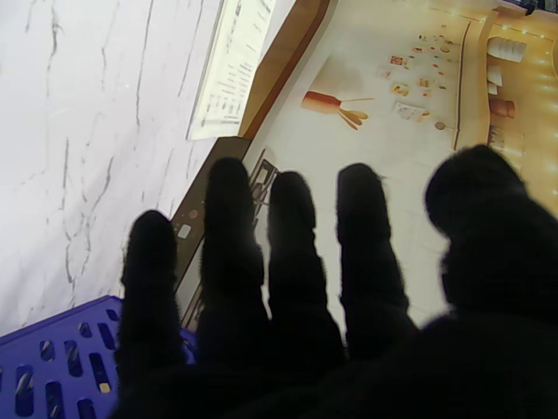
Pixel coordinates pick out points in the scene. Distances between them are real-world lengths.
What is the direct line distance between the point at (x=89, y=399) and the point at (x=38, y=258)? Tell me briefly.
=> approx 109 millimetres
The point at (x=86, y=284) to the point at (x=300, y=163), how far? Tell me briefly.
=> Best guess: 430 millimetres.
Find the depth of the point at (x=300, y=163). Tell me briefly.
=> 625 millimetres or so.
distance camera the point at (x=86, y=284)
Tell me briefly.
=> Close to 306 millimetres.
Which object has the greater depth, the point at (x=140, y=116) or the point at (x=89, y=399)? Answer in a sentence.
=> The point at (x=140, y=116) is deeper.
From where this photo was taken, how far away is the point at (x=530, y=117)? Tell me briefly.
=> Approximately 642 millimetres.
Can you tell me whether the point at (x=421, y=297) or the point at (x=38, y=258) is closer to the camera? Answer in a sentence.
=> The point at (x=38, y=258) is nearer.
